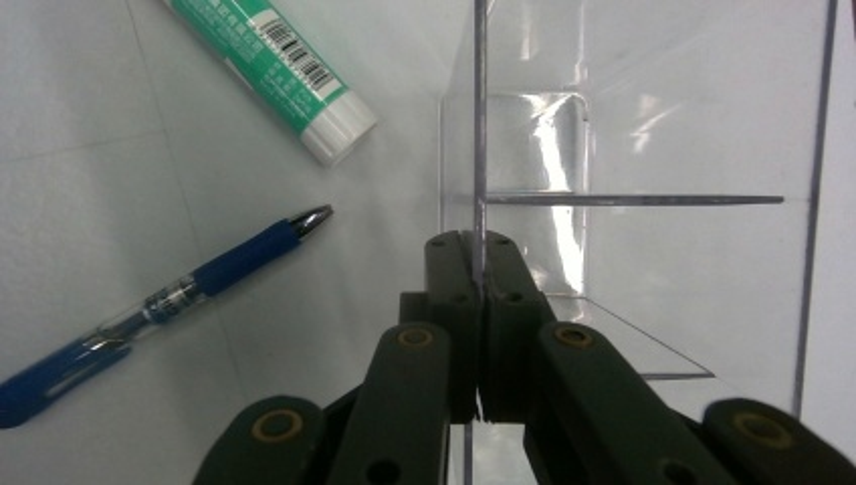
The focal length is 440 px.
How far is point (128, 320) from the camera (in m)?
0.16
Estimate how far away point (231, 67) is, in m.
0.15
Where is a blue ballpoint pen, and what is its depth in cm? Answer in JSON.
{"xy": [37, 386], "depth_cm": 15.3}
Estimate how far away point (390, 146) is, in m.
0.17
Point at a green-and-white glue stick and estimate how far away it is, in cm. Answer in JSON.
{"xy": [241, 25], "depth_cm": 13.6}
